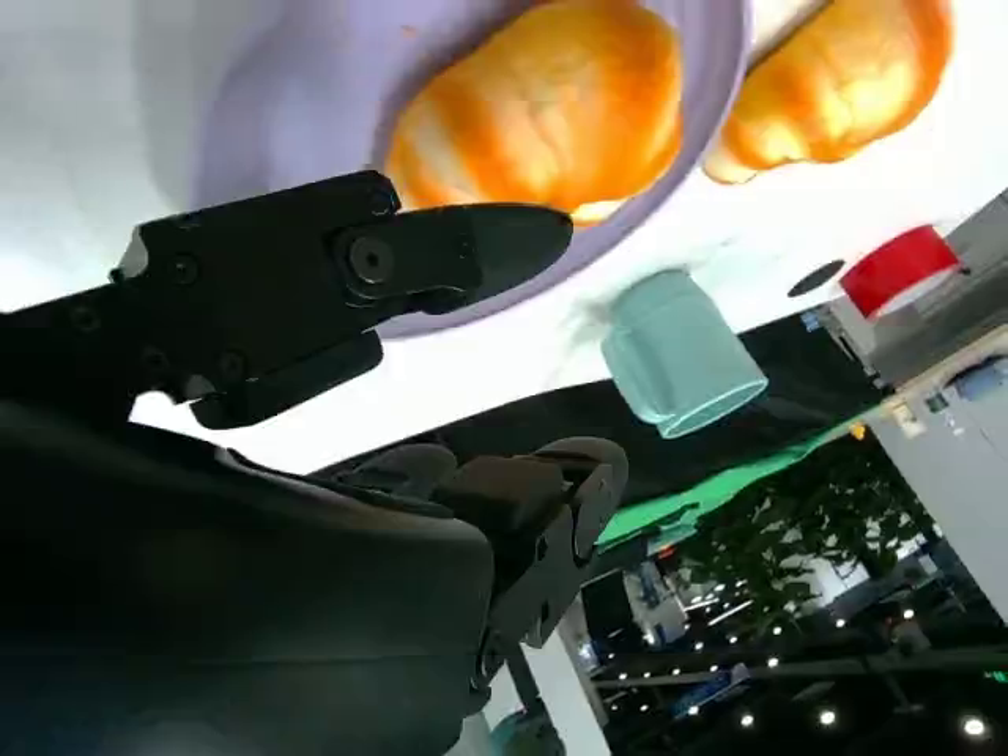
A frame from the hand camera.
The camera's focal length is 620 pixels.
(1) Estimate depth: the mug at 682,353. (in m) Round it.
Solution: About 0.40 meters from the camera.
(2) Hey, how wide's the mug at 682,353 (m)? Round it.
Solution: 0.09 meters
